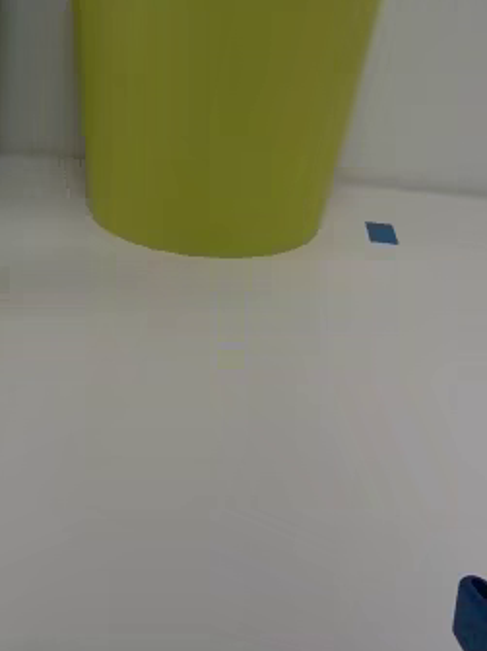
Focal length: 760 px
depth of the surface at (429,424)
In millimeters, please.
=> Approx. 334 mm
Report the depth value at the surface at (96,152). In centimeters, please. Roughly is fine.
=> Approx. 48 cm
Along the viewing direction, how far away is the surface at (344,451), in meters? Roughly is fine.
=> Approx. 0.31 m
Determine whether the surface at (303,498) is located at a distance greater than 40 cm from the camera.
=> No
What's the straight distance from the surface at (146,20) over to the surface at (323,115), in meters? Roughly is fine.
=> Approx. 0.11 m
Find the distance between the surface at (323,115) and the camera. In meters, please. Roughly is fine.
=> Approx. 0.45 m
